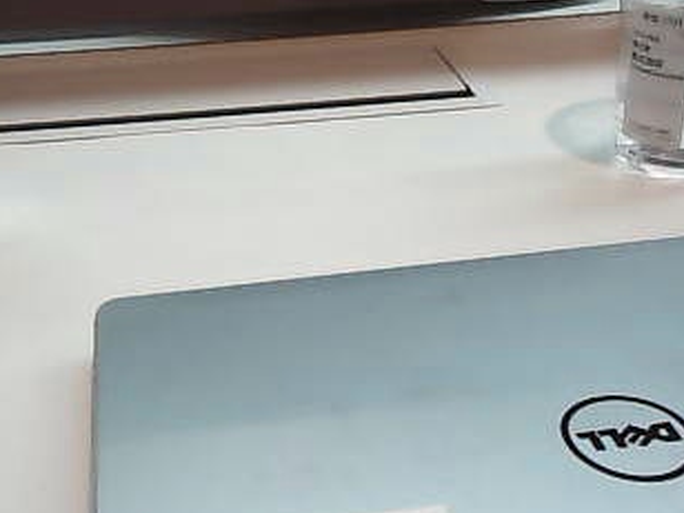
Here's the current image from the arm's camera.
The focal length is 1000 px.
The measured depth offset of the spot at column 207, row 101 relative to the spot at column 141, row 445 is 306 millimetres.
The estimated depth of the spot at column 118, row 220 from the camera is 486 millimetres.
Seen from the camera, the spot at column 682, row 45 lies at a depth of 485 millimetres.
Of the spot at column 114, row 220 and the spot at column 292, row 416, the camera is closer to the spot at column 292, row 416.
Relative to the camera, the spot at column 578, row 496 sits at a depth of 298 millimetres.
